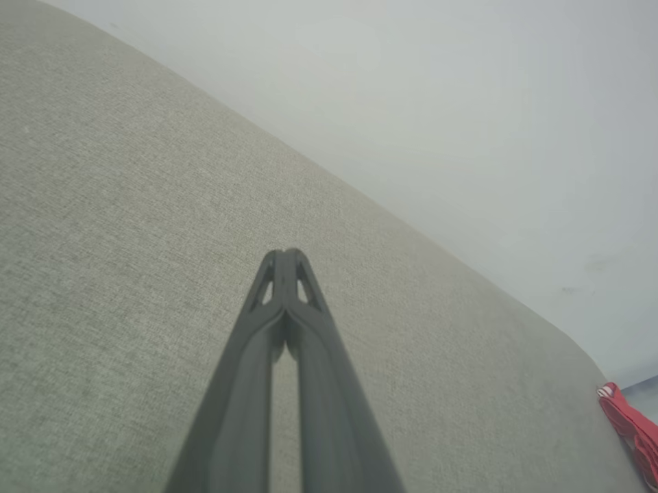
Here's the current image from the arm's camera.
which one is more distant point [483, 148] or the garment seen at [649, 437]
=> point [483, 148]
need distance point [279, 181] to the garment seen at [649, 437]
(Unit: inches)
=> 22.1
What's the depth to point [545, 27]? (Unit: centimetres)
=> 53.0
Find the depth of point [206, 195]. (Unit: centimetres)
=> 26.8
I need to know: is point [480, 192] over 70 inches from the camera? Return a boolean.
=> False
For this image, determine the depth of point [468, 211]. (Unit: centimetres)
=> 73.8
